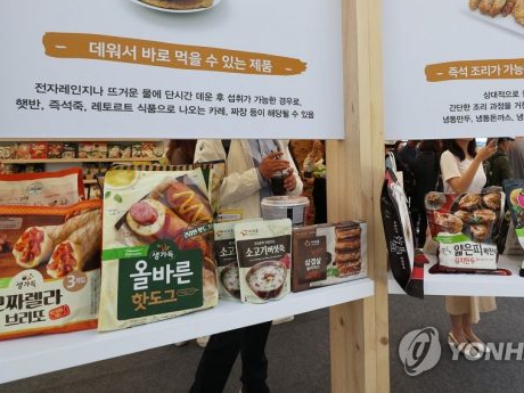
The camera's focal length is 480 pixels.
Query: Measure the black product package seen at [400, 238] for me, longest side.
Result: 250 mm.
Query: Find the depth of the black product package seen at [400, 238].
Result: 909 mm.
